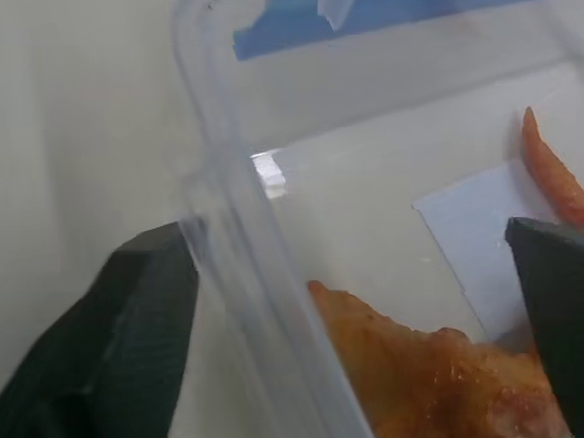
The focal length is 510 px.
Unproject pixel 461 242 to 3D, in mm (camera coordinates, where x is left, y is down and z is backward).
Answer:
(-53, 7, -158)

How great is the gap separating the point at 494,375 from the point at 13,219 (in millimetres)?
123

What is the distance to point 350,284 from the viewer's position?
0.472ft

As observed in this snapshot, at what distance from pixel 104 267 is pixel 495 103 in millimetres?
155

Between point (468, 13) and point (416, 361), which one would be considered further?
point (468, 13)

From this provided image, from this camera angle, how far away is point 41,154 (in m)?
0.140

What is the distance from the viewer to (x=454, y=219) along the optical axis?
0.160 metres

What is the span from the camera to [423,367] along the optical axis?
116mm

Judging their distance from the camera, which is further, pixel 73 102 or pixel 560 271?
pixel 73 102

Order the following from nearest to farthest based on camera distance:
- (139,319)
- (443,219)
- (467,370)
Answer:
(139,319), (467,370), (443,219)

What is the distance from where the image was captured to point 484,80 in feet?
0.599

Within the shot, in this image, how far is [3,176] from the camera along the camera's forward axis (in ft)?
0.449

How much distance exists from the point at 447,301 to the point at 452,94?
76 mm

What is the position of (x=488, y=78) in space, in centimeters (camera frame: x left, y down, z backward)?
(-7.4, -5.3, -18.3)

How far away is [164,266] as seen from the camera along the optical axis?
8.0cm

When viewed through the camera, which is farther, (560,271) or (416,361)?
(416,361)

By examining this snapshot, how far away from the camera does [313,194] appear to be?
0.151 metres

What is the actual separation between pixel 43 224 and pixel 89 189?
0.046ft

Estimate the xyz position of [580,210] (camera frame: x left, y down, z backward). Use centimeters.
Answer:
(-9.9, -0.3, -16.7)

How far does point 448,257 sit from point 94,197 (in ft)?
0.339

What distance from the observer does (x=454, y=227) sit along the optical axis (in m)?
0.159

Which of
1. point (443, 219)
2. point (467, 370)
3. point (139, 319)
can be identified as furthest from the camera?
point (443, 219)

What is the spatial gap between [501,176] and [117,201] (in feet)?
0.404
